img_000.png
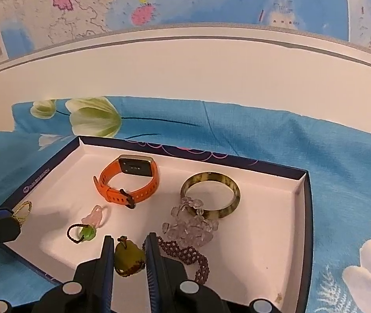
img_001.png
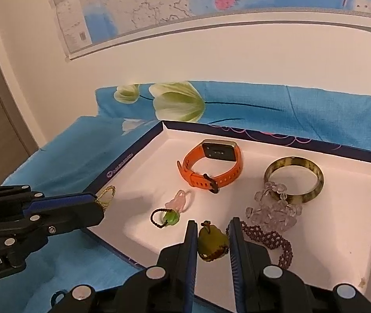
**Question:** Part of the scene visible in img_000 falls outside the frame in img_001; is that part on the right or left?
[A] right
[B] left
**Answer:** A

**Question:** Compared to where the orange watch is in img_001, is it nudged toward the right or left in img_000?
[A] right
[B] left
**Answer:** B

